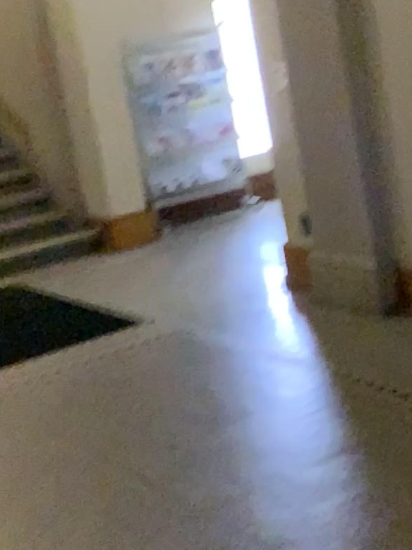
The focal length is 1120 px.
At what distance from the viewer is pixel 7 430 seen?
4.68m

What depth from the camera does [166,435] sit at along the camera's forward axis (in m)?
4.32

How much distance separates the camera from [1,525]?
3.79 meters

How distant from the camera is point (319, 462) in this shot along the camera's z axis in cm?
383

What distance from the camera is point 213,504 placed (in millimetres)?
3658
